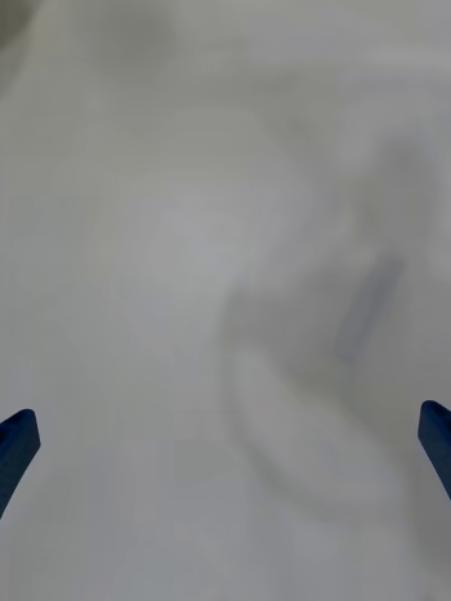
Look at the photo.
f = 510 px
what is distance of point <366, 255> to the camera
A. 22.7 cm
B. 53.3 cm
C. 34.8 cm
C
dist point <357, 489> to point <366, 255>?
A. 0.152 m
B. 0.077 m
A
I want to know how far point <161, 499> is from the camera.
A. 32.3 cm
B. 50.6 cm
A
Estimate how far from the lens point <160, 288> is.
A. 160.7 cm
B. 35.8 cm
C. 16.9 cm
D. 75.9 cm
B
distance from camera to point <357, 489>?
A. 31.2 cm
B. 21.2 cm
A
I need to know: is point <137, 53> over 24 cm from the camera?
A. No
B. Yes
B
